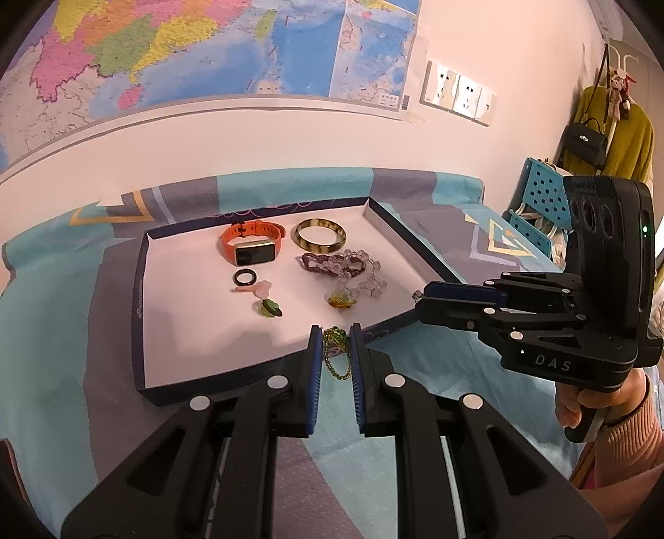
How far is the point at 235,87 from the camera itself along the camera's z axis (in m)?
0.25

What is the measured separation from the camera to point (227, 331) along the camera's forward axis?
19.2 cm

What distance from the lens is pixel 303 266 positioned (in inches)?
10.43

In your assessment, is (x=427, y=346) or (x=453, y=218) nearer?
(x=427, y=346)

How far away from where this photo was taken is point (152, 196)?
267mm

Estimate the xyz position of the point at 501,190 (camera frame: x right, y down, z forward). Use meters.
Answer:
(0.546, -0.254, 0.676)

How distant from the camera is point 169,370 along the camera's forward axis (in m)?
0.15

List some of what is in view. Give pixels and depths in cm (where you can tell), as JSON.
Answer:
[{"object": "black ring", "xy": [244, 276]}, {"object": "green bead chain", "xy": [335, 352]}, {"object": "shallow white-lined tray", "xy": [148, 290], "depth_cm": 19.4}, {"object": "yellow-brown bangle", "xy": [319, 235]}, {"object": "orange watch", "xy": [251, 245], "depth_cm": 24.0}, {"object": "blue perforated rack", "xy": [535, 198], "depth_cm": 65.9}]

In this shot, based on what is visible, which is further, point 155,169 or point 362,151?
point 362,151

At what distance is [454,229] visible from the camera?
1.273 ft

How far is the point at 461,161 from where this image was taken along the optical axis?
0.51m

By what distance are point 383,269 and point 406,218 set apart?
0.14m

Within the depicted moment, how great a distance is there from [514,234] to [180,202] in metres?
0.60

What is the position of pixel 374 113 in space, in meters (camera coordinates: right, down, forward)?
(0.066, -0.251, 0.358)

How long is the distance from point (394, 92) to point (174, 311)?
43.5 cm

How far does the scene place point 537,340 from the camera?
0.09 meters

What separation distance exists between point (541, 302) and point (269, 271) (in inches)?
9.61
